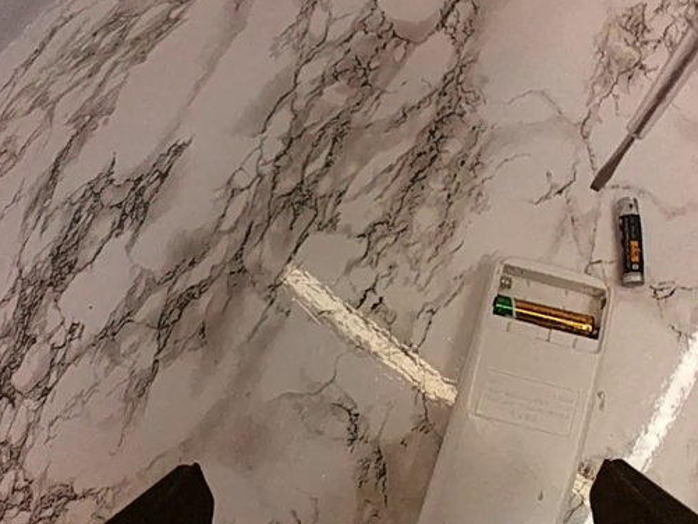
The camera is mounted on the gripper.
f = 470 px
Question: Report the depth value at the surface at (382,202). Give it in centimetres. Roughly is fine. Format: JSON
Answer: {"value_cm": 22}

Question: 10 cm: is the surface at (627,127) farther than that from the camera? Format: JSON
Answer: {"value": true}

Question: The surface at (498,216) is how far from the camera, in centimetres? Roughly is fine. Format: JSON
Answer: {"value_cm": 21}

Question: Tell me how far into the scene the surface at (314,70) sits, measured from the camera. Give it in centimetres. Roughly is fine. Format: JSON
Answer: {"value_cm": 26}

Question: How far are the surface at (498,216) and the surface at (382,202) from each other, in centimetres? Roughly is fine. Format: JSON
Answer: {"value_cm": 5}

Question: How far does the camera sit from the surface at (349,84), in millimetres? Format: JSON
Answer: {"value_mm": 251}

